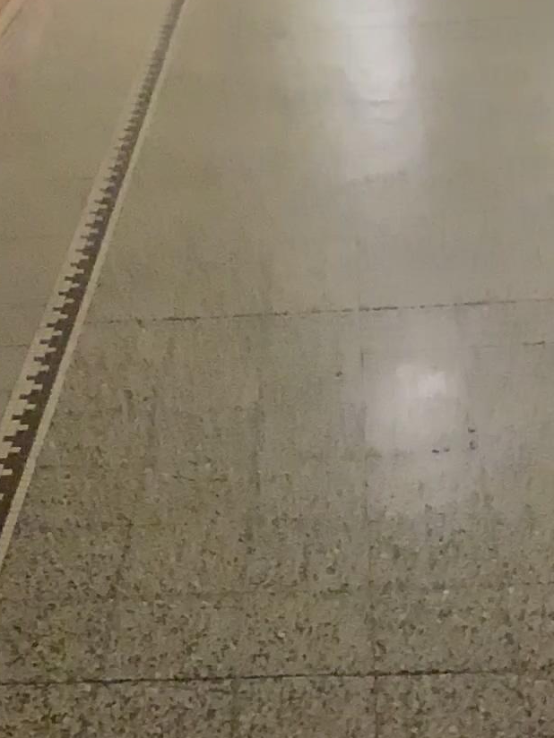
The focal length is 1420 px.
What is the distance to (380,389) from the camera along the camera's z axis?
270 cm

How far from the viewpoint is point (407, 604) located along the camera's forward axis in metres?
2.10

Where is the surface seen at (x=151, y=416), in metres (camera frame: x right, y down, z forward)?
(-0.24, 0.09, 2.67)

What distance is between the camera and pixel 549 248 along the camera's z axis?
3.20m

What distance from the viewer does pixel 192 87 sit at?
443 centimetres

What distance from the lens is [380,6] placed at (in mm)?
5063

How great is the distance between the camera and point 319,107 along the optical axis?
13.7 feet

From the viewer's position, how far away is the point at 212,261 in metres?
3.27

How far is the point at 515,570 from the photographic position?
2.15 m

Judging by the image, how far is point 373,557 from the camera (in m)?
2.22
